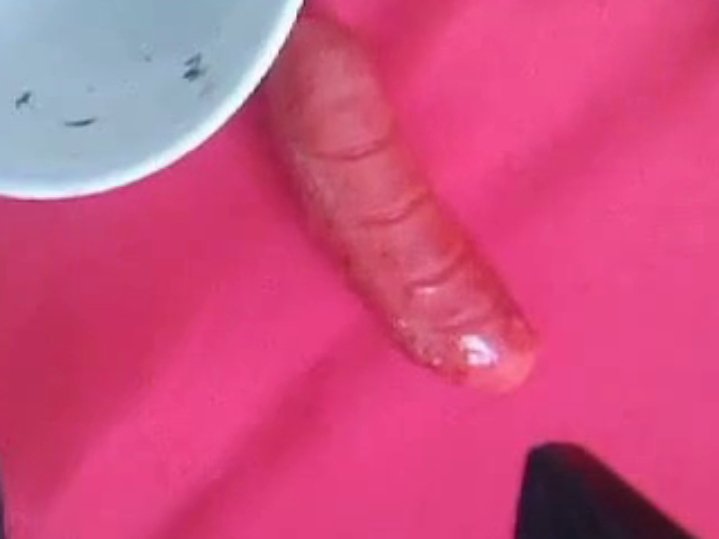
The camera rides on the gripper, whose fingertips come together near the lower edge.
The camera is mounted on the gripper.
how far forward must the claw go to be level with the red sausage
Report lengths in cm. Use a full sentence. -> The remaining forward travel before the fingers are even with the red sausage is 11.7 centimeters.
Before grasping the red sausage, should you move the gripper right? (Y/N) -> Y.
